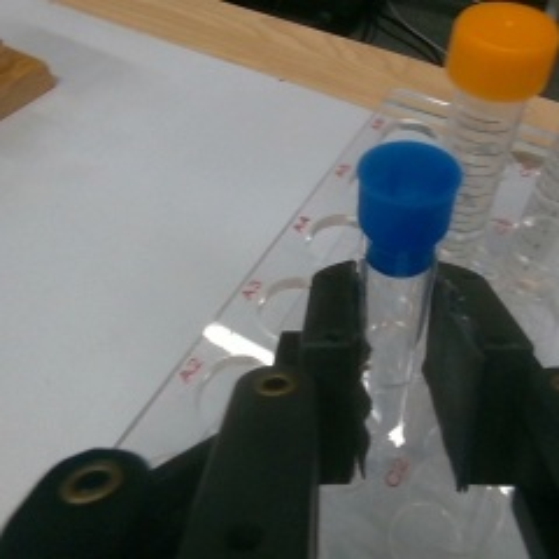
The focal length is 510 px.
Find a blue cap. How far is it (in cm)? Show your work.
Pixel: (408, 168)
Edges: (408, 143), (408, 276)
Span in the image = 276 − 143 = 133 px
Actual span ≈ 1.9 cm
Distance from the camera = focal length × actual span ÷ span in the image = 510 × 1.9 ÷ 133 = 7.3 cm
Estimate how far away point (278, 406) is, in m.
0.06
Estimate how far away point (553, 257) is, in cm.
13.3
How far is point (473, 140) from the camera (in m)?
0.11
